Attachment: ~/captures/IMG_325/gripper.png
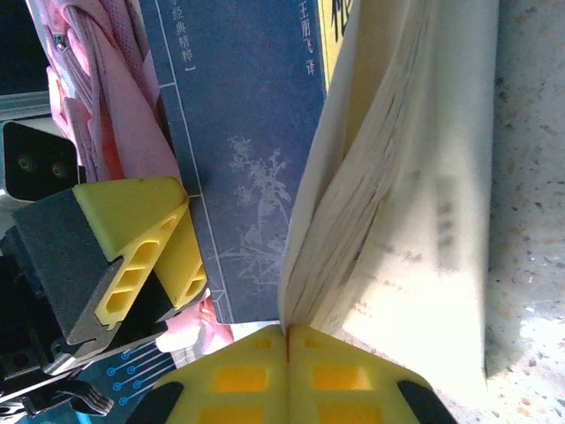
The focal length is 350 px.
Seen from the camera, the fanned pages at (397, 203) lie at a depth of 11.6 centimetres.
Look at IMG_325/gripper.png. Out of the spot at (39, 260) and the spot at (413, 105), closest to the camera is the spot at (413, 105).
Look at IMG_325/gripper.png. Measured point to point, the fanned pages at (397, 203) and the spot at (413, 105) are 3.2 centimetres apart.
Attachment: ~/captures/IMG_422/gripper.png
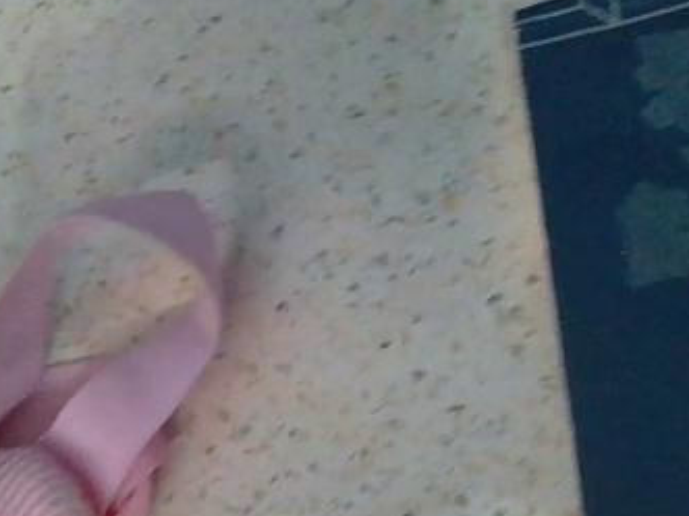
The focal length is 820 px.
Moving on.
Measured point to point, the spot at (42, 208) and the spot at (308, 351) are 9.2 centimetres apart.
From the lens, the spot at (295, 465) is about 18.1 centimetres away.
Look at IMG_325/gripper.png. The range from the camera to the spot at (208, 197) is 14.9 centimetres.
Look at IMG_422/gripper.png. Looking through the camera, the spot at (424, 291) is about 18.0 centimetres away.
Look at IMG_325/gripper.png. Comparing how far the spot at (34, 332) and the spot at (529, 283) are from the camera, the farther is the spot at (34, 332).
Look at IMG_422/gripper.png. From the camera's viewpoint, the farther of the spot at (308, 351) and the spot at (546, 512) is the spot at (308, 351).
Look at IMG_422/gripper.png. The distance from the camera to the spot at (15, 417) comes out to 20.5 centimetres.
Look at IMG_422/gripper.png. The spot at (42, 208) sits 22.3 centimetres from the camera.
